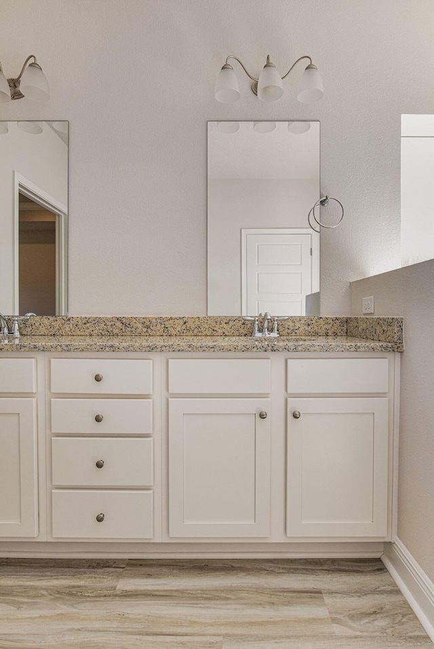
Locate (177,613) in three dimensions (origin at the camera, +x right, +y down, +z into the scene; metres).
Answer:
(-0.13, 0.95, 1.29)

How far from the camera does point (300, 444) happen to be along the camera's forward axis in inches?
58.5

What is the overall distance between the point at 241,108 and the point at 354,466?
1.77 metres

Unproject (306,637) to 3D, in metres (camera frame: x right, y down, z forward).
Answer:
(0.27, 0.96, 1.20)

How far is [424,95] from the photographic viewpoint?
2.01 meters

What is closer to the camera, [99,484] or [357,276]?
[99,484]

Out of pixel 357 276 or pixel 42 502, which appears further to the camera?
pixel 357 276

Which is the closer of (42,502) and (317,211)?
(42,502)

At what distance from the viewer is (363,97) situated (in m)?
2.01

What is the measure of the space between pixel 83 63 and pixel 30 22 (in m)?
0.33

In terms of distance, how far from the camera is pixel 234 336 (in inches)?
77.7

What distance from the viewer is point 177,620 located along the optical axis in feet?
4.13

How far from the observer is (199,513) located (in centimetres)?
149

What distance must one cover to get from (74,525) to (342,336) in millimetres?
1463

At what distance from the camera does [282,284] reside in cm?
199

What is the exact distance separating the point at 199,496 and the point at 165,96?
190 cm

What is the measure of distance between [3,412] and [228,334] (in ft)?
3.42

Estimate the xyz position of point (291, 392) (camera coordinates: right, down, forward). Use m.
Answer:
(0.28, 0.26, 1.49)

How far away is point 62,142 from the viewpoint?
6.54ft

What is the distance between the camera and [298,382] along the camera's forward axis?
1.49 m

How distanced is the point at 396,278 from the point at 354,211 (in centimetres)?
63
